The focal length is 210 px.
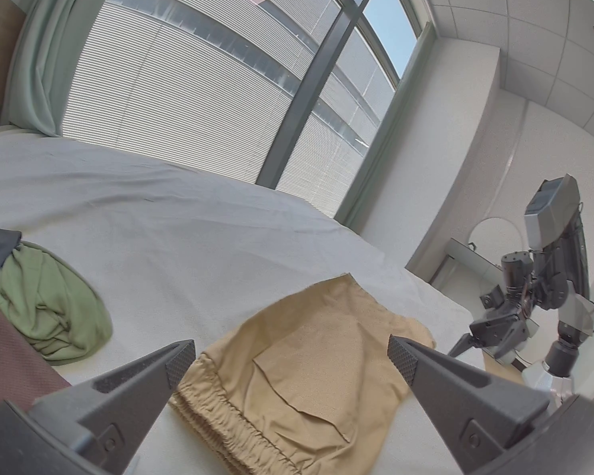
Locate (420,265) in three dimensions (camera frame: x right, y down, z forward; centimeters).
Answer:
(152.2, 33.7, 233.3)

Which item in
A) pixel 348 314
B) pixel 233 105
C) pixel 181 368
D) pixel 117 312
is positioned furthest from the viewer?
pixel 233 105

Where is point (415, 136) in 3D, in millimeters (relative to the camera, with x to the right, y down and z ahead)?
(1223, -1037, 1844)

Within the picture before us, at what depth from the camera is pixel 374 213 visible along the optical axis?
6.988 ft

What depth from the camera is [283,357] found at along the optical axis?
0.695ft

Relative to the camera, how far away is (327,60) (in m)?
1.189

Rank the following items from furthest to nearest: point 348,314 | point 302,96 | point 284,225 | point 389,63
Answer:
1. point 389,63
2. point 302,96
3. point 284,225
4. point 348,314

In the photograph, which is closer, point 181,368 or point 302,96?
point 181,368

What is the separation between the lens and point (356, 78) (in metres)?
1.506

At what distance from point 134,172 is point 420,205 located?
219.2 centimetres

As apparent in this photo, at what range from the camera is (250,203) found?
2.758 feet

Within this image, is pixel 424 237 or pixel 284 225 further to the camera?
pixel 424 237

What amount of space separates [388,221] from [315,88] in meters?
1.428

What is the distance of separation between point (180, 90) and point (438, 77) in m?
2.465

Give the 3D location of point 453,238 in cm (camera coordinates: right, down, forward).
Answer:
(173.7, 1.2, 199.1)

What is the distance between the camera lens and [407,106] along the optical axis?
185.0 centimetres

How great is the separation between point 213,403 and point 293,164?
1.601 metres

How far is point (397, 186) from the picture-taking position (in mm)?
1987

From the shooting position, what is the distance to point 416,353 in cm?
7.0

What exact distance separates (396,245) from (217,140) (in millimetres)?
1859

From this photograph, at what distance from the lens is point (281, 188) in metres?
1.609

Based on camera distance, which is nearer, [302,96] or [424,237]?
[302,96]

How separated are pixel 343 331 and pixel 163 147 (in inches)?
47.22
